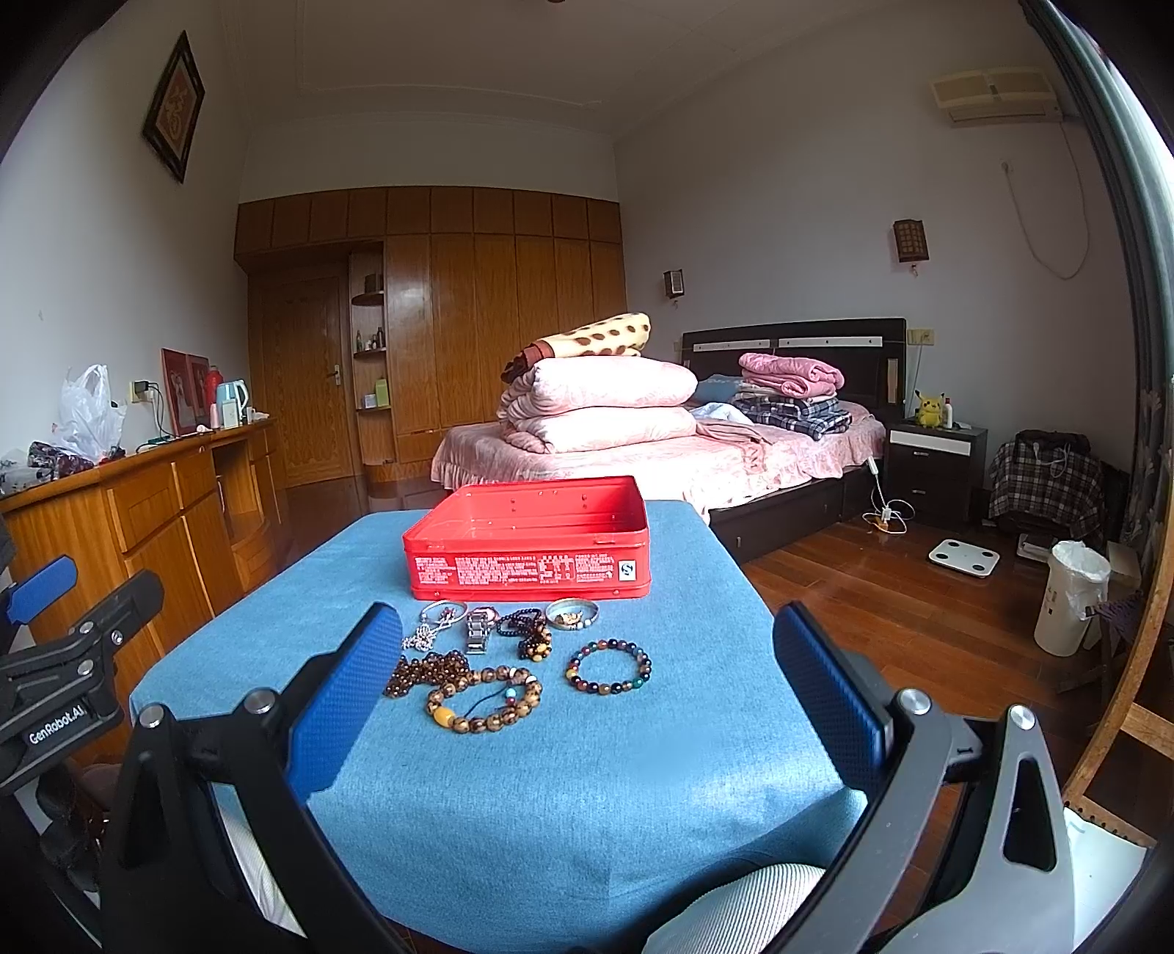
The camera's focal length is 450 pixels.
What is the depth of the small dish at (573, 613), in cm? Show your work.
Real size: about 4.9 cm
Edge pixels: (545, 614), (598, 614)
Size in pixels = 598 - 545 = 53 px
Distance from the camera = focal length * real size / size in pixels = 450 * 4.9 / 53 = 41.6 cm
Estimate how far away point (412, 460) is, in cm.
354.2
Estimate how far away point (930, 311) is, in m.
1.798
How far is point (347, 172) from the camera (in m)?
2.765
